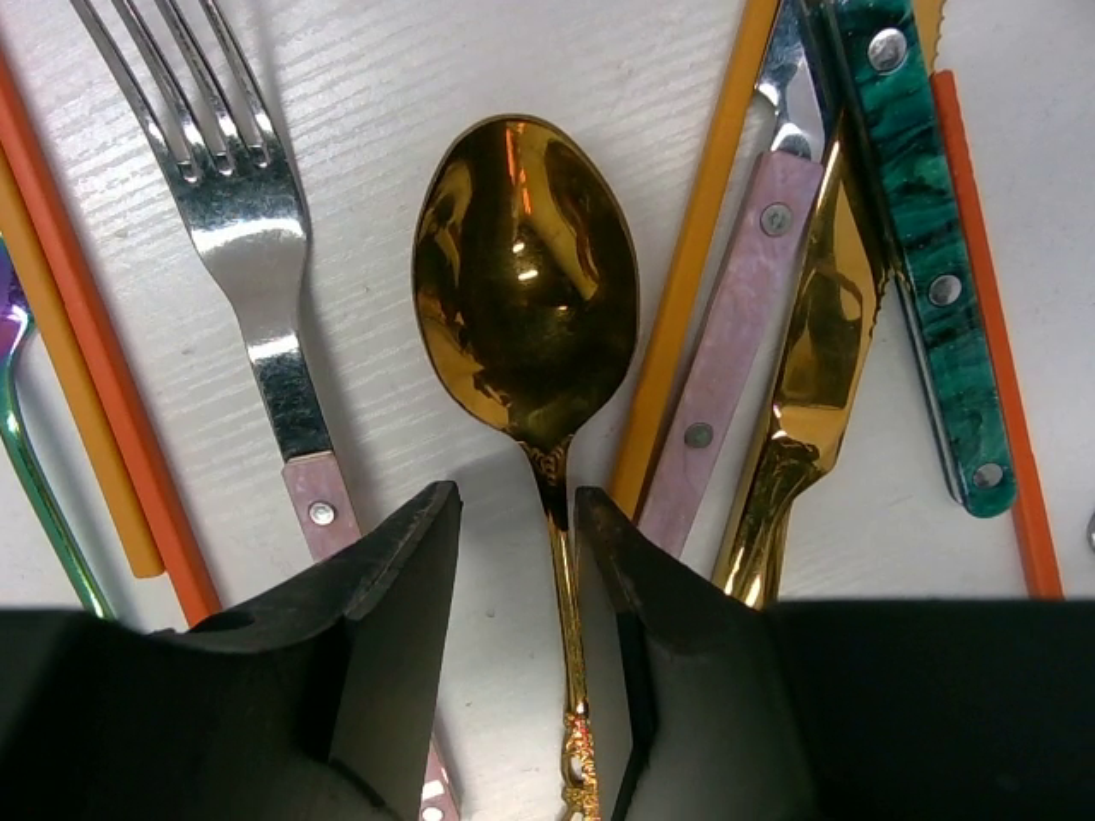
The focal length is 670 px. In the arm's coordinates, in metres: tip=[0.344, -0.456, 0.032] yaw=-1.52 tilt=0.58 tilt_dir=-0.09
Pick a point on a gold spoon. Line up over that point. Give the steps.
Gold spoon: pixel (526, 283)
Spot straight below the gripper: (516, 495)
Gap right in the image ≈ 0.001 m
Gap up in the image ≈ 0.050 m
Image right, in the arm's axes = (cos(yaw), sin(yaw)) = (cos(-1.52), sin(-1.52)) = (0.051, -0.999)
Image up, in the arm's axes = (-sin(yaw), cos(yaw)) = (0.999, 0.051)
Move = gap right × image right + gap up × image up = 0.001 × (0.051, -0.999) + 0.050 × (0.999, 0.051) = (0.050, 0.002) m
New position = tip + move = (0.344, -0.456) + (0.050, 0.002) = (0.394, -0.454) m
Distance to move = √(0.050² + 0.002²) = 0.050 m
Already lined up (within 0.02 m)? 0.050 ≥ 0.02, so no
